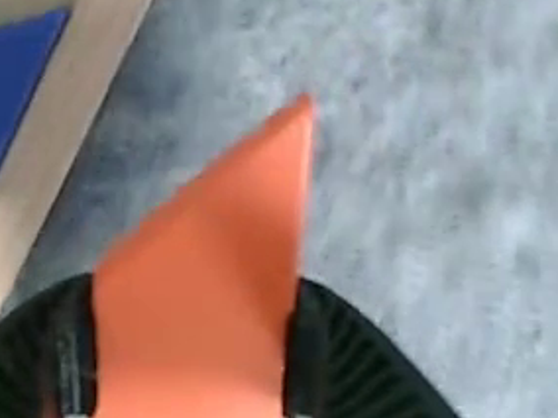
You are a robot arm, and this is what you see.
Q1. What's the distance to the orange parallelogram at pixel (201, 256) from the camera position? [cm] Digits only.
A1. 11.3

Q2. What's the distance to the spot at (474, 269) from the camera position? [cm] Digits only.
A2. 15.8

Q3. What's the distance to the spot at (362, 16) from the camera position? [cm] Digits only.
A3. 14.3

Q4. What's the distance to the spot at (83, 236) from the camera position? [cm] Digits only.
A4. 15.2

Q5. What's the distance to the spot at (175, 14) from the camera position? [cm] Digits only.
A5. 14.1

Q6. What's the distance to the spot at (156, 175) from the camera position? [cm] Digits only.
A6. 15.0

